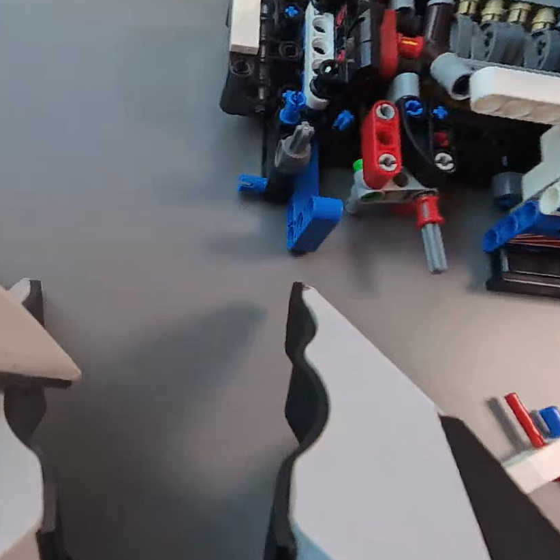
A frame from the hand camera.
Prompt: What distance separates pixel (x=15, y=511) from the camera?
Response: Roughly 64 mm

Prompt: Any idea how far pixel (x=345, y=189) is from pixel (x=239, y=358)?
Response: Roughly 67 mm

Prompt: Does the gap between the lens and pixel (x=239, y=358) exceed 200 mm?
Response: No

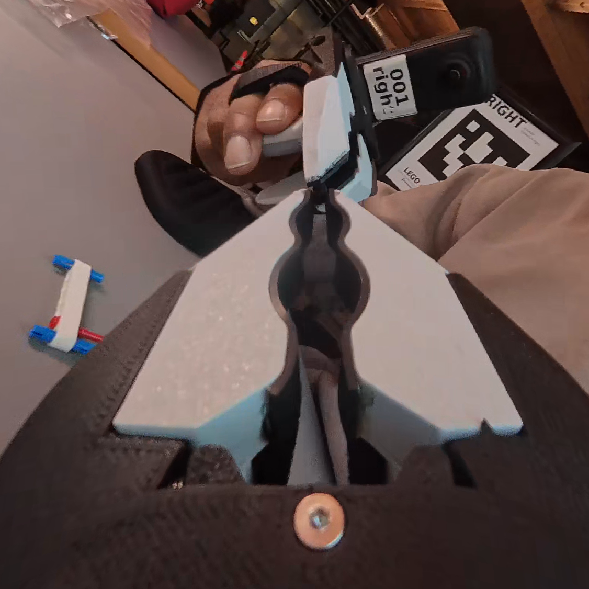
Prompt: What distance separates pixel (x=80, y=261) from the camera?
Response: Roughly 231 mm

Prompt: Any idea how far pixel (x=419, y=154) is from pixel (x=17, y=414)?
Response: Roughly 829 mm

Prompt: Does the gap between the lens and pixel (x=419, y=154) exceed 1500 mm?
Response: No

